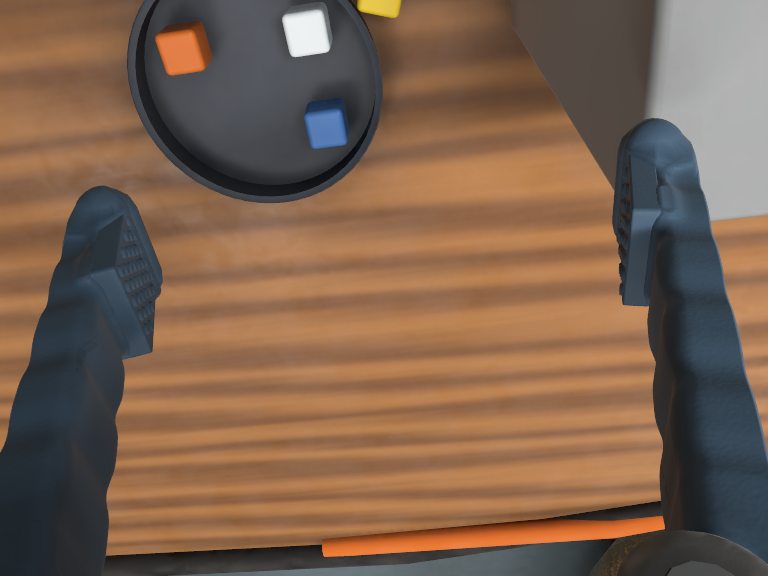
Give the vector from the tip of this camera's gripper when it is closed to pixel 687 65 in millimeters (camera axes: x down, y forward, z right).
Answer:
(-42, 11, 90)

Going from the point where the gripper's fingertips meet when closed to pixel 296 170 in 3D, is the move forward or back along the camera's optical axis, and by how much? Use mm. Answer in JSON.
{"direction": "forward", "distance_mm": 331}

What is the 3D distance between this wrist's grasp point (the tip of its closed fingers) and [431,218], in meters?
0.364

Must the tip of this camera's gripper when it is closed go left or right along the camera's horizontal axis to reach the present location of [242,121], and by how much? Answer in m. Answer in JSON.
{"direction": "left", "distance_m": 0.104}

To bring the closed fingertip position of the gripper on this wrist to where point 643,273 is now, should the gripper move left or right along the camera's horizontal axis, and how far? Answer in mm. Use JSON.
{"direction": "right", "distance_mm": 59}

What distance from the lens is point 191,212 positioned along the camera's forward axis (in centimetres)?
53.4

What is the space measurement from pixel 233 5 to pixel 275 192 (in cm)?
13.6

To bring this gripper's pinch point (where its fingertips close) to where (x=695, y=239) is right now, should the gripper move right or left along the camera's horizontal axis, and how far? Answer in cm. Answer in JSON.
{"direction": "right", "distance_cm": 6.2}

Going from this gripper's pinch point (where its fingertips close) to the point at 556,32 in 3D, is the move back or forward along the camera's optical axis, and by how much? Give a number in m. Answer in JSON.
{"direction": "forward", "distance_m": 0.131}

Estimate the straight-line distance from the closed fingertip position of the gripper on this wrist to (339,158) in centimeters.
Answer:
33.6

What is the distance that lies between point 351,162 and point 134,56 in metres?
0.164

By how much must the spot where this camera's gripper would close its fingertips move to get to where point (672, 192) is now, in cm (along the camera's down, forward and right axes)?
(0.2, -3.9, 6.3)

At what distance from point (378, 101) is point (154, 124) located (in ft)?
0.540

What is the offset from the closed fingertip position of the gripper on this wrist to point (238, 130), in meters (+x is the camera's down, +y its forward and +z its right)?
(-0.097, 0.313, -0.108)

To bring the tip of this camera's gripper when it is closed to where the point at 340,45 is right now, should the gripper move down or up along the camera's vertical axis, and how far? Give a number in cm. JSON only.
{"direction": "up", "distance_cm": 14.7}

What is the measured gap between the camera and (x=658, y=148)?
0.488 ft

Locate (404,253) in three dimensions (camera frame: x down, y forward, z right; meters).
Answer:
(-0.030, 0.556, 0.018)

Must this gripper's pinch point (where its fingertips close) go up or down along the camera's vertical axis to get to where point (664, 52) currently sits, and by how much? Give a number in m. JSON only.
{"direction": "up", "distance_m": 0.045}

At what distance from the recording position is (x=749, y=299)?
58.1 centimetres

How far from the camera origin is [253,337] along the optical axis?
0.612 metres
